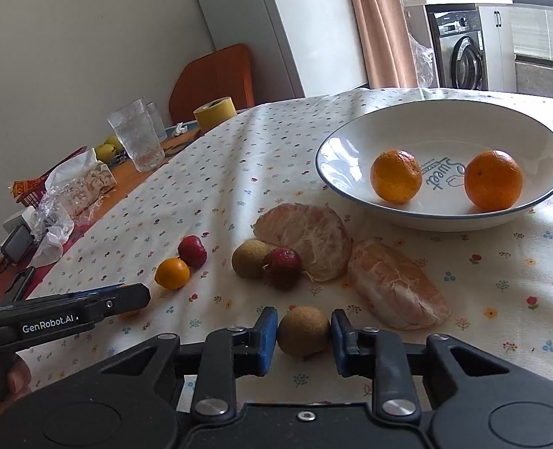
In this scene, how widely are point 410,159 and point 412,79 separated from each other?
1.204 meters

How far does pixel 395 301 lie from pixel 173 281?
0.532 feet

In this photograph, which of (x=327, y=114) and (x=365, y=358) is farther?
(x=327, y=114)

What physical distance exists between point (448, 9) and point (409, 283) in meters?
1.826

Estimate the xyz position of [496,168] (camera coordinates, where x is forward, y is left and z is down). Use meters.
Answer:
(0.166, -0.138, -0.038)

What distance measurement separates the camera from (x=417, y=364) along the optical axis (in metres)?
0.082

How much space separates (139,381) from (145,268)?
0.238 m

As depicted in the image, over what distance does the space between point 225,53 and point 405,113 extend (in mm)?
1081

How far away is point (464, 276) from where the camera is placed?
0.526 feet

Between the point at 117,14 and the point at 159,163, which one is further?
the point at 117,14

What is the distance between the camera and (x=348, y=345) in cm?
9.5

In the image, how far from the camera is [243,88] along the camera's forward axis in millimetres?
1065

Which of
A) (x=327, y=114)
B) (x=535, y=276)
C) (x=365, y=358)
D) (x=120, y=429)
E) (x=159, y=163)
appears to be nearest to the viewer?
(x=120, y=429)

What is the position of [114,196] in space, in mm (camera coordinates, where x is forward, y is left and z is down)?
(502, 283, -50)

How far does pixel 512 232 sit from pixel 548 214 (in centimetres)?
4.0

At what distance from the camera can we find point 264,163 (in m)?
0.375

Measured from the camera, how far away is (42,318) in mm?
131

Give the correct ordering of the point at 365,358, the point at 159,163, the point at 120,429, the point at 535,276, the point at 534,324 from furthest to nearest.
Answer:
1. the point at 159,163
2. the point at 535,276
3. the point at 534,324
4. the point at 365,358
5. the point at 120,429

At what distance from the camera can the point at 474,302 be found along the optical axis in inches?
5.70

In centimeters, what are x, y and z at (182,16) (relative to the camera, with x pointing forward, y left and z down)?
(117.4, 44.5, -93.9)

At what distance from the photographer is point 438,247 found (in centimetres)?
18.6

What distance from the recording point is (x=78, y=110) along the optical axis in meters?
1.072

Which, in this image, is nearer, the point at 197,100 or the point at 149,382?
the point at 149,382
